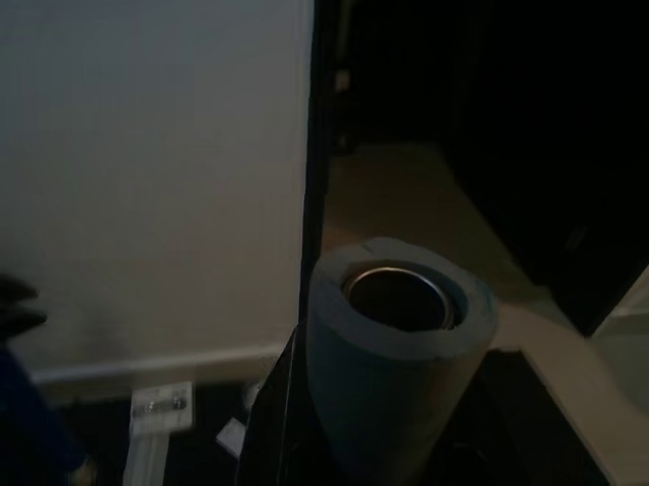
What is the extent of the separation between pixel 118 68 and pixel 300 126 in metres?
0.221

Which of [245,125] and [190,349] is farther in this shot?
[190,349]

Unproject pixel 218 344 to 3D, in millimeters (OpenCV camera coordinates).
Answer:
(-206, 208, 795)

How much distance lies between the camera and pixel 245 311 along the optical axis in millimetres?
747

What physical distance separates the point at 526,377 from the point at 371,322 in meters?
1.015

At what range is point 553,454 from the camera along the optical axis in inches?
31.31

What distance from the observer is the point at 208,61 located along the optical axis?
1.516 ft

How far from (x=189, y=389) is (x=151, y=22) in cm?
67.0

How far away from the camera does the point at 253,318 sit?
763 mm

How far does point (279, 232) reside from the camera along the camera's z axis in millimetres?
638

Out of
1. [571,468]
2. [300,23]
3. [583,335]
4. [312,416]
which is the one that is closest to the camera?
[312,416]

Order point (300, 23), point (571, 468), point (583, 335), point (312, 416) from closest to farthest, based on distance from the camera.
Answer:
point (312, 416), point (300, 23), point (571, 468), point (583, 335)

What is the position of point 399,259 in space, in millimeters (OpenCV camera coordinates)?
(13, 4, 71)

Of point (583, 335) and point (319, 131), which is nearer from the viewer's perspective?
point (319, 131)

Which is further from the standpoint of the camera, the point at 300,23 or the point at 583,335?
the point at 583,335

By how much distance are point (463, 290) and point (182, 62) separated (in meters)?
0.481

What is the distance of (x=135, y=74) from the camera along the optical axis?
18.06 inches

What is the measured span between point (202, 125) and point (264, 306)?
359 millimetres

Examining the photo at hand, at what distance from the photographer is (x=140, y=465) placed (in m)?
0.718

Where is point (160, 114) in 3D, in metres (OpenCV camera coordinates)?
(-0.198, -0.150, 0.492)

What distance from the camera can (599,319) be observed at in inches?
38.93

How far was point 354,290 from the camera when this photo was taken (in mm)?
66

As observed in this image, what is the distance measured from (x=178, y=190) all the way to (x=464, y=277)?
0.546 metres
